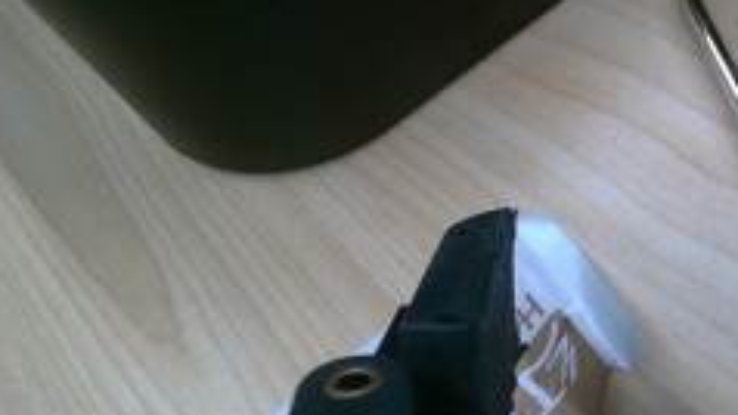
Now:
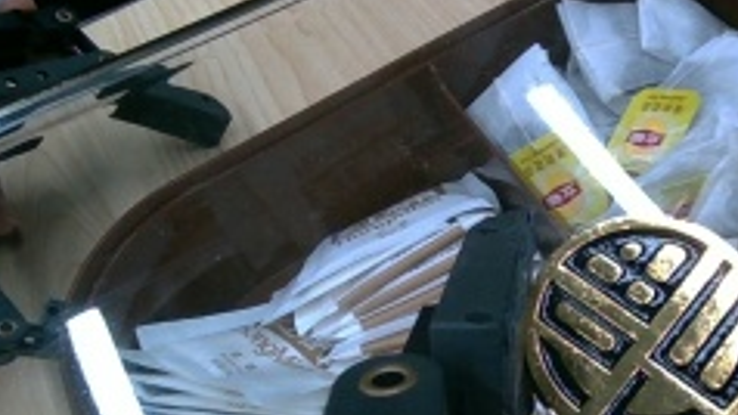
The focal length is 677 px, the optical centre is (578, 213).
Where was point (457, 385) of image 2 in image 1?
on the gripper
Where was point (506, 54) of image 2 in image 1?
out of view
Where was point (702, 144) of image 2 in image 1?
out of view
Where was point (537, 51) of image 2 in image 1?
out of view
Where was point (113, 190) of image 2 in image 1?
out of view
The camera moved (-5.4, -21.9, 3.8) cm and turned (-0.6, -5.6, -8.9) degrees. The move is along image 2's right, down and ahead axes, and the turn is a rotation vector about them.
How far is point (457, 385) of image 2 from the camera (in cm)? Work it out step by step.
Match in image 1: it moves with the camera, so can't triangulate
Depth by eye ≈ 7.1 cm
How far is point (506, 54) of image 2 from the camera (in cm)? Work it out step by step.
Match in image 1: out of view, so can't triangulate
Depth by eye ≈ 23.3 cm
